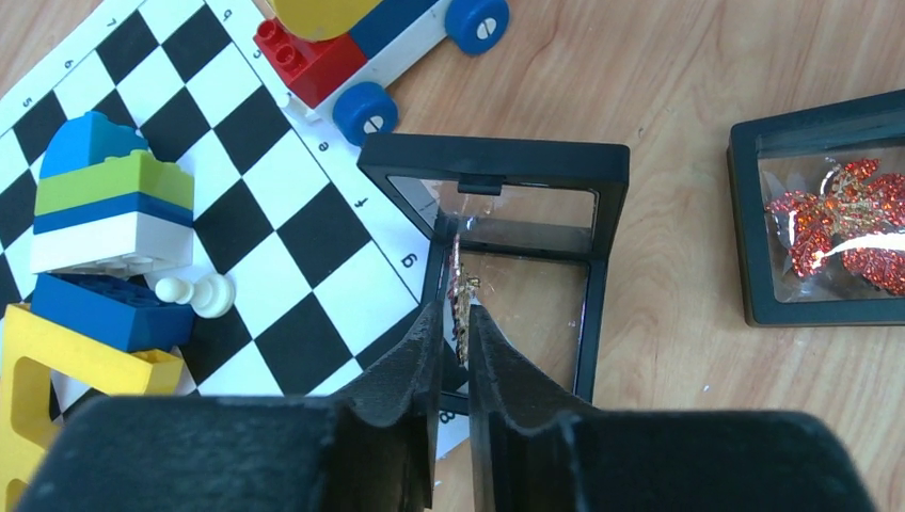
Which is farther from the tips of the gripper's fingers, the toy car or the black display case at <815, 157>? black display case
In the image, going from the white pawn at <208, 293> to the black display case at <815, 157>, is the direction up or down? up
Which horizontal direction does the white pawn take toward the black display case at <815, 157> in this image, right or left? right
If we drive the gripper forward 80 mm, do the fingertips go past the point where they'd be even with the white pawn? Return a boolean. True
